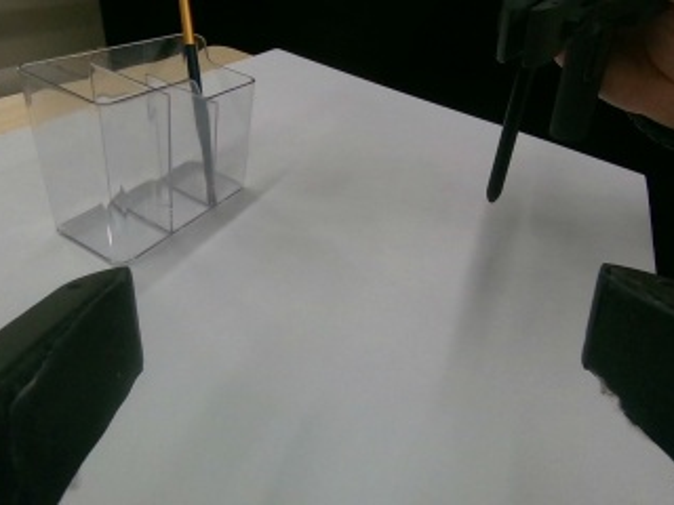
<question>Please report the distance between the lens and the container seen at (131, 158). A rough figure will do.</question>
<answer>~24 cm.</answer>
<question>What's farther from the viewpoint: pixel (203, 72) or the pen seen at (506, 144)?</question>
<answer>Pixel (203, 72).</answer>
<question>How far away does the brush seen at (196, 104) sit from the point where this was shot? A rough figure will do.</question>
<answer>~26 cm.</answer>
